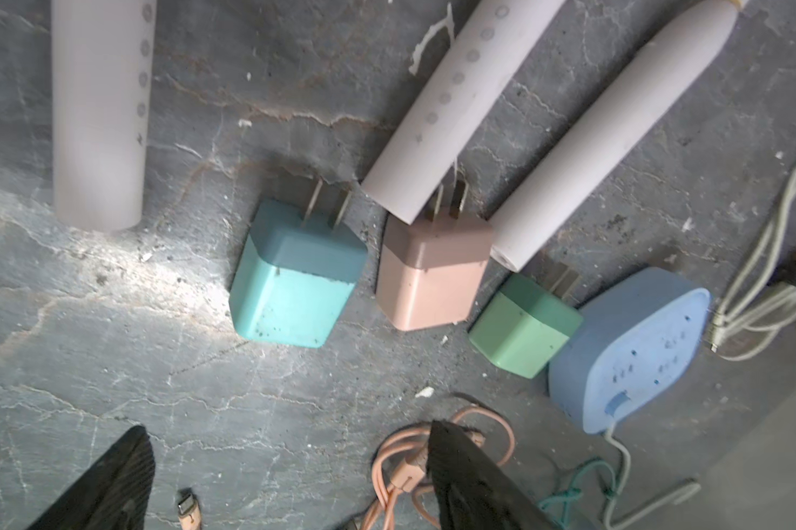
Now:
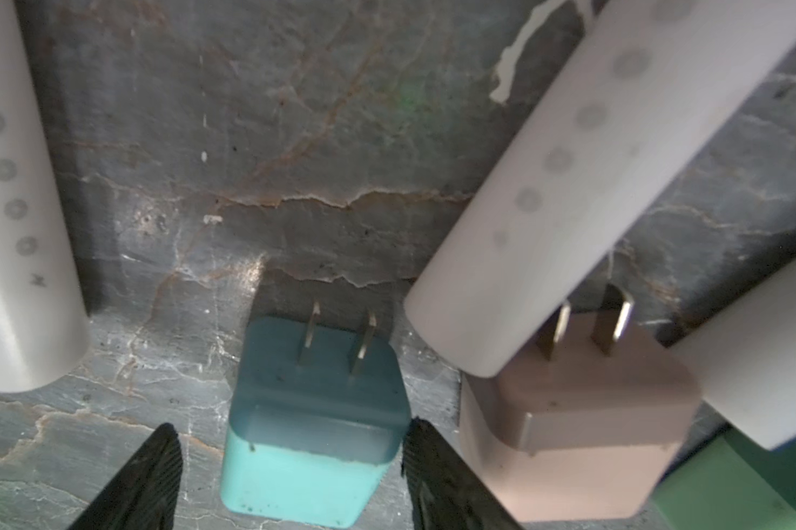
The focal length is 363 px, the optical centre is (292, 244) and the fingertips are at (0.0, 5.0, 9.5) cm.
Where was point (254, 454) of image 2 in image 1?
[277, 278]
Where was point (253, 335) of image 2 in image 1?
[267, 209]
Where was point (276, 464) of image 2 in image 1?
[290, 287]
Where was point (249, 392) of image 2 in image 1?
[279, 229]
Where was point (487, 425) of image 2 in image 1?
[401, 261]
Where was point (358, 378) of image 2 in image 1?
[337, 231]
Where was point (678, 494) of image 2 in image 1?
[481, 328]
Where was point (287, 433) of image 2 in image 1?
[301, 259]
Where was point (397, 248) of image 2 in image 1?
[354, 158]
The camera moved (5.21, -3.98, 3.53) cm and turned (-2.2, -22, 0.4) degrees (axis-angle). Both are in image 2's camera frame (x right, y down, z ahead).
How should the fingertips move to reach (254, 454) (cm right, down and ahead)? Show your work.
In image 1: (277, 278)
Lens distortion: small
Without the rotation = (277, 278) rotated by (2.2, 22, -0.4) degrees = (422, 265)
Disparity in y = 265 - 454 = -189 px
Pixels from centre = 265 - 244 = 21 px
Depth = (focal length * move down - pixels from centre * move ahead) / disparity = (363 * (-3.98) - 21 * 3.53) / (-189) = (-1444.74 - 74.13) / (-189) = -1518.87 / (-189) = 8.0 cm
Right of the camera: about -0.9 cm
Down from the camera: about 4.3 cm
Offset = (right, down, depth) - fingertips = (-0.9, 4.3, 8.0) - (0.0, 5.0, 9.5) = (-0.9, -0.7, -1.5) cm
Between the fingers? maybe
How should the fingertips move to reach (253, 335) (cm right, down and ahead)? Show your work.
In image 1: (267, 209)
Lens distortion: small
Without the rotation = (267, 209) rotated by (2.2, 22, -0.4) degrees = (410, 192)
Disparity in x = 410 - 253 = 157 px
Pixels from centre = 410 - 292 = 118 px
Depth = (focal length * move right - pixels from centre * move ahead) / disparity = (363 * 5.21 - 118 * 3.53) / 157 = (1891.23 - 416.54) / 157 = 1474.69 / 157 = 9.4 cm
Right of the camera = (x - centre x) * depth / focal length = (253 - 292) * 9.4 / 363 = -1.0 cm
Down from the camera = (y - centre y) * depth / focal length = (335 - 244) * 9.4 / 363 = 2.4 cm
Offset = (right, down, depth) - fingertips = (-1.0, 2.4, 9.4) - (0.0, 5.0, 9.5) = (-1.0, -2.6, -0.1) cm
Between the fingers? no
